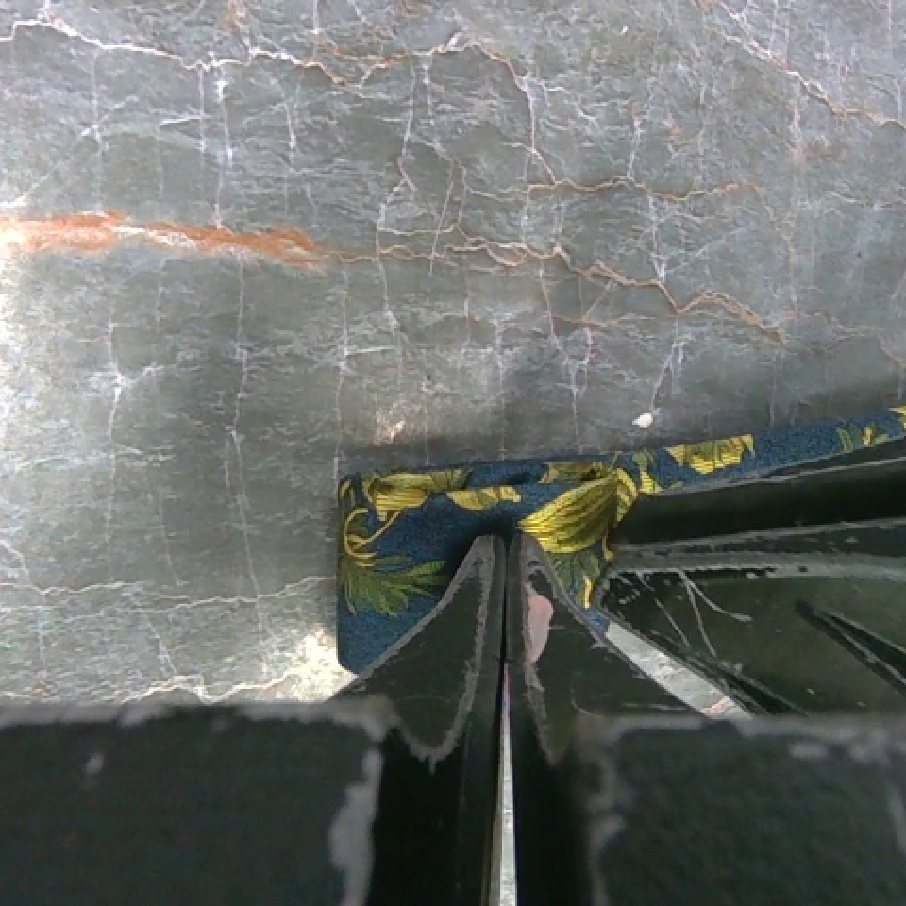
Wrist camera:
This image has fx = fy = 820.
**Question:** Could you work out how far sideways the hand has to go to line up with the floral cloth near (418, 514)?
**Answer:** Left: 0.6 inches.

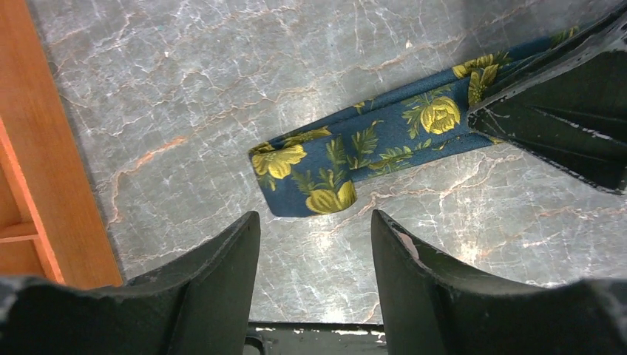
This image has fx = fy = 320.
**Question:** Could you work out how far sideways the hand has to go to line up with the floral cloth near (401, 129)?
a: right: 2.2 inches
b: left: 2.2 inches
**Answer:** a

